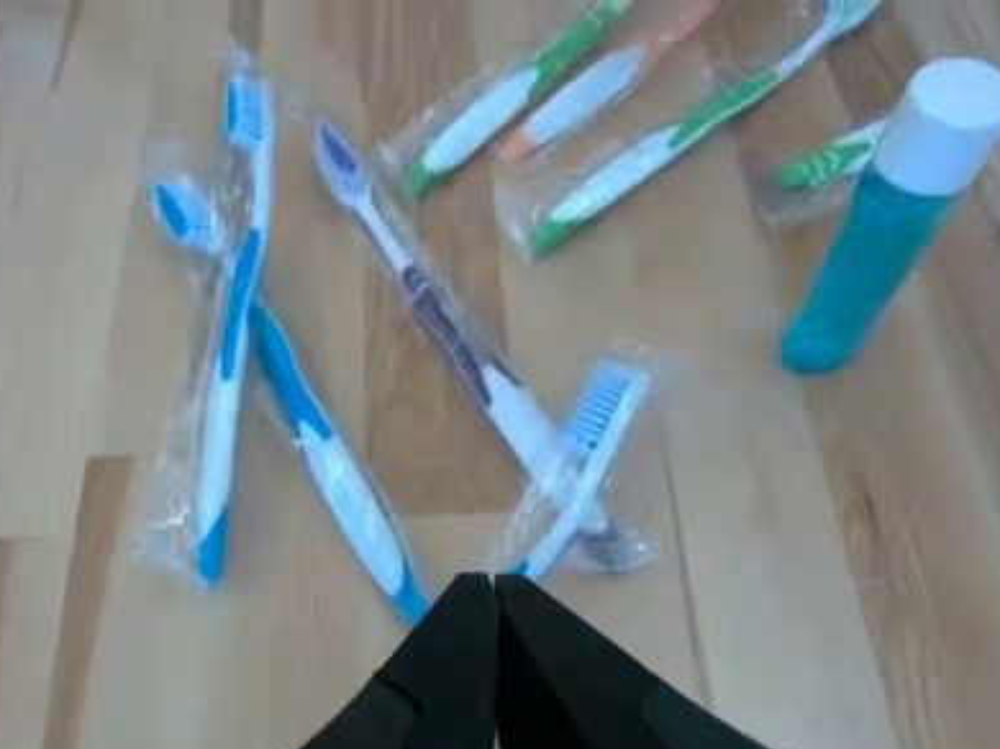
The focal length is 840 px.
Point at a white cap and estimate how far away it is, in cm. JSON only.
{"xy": [962, 98], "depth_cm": 18.0}
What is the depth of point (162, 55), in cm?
34.7
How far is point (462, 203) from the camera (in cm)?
29.7
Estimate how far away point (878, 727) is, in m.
0.209
